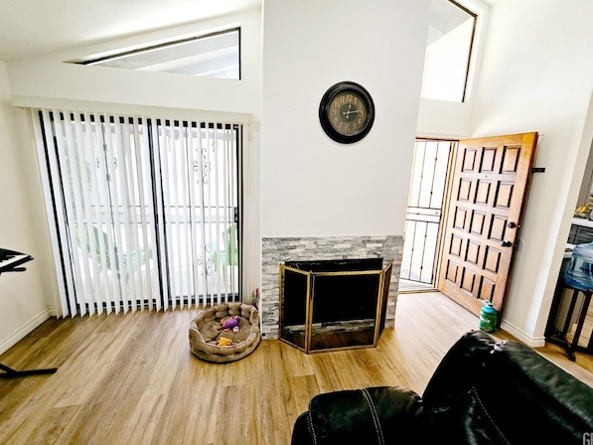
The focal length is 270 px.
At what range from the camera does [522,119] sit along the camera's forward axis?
2.61m

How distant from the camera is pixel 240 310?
2.79m

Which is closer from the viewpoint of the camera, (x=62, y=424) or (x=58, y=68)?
(x=62, y=424)

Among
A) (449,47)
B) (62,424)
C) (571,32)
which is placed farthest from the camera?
(449,47)

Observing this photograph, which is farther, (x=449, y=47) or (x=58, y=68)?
(x=449, y=47)

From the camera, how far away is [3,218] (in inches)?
88.9

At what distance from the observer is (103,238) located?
8.81 ft

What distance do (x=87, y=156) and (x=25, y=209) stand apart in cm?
71

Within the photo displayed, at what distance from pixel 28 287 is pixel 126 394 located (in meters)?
1.51

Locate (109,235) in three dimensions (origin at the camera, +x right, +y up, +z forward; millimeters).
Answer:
(-1837, -133, 2693)

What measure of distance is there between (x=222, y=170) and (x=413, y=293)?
2.83 meters

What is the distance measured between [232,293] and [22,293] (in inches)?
71.8

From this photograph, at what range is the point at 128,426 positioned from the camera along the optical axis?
1.67 meters

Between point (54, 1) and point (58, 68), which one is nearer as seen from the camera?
point (54, 1)

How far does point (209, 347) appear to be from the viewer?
2.19 m

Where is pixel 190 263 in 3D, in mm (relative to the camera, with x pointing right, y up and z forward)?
(-1131, -442, 2893)

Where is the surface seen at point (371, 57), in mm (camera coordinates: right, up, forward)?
(638, 1386, 2225)

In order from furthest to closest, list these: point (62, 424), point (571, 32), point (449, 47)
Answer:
point (449, 47), point (571, 32), point (62, 424)

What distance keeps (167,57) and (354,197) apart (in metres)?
2.24

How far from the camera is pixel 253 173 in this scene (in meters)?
2.82

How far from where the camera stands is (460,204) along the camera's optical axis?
3213 mm

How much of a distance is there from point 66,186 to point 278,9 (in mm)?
2416

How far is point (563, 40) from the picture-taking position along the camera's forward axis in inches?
88.2
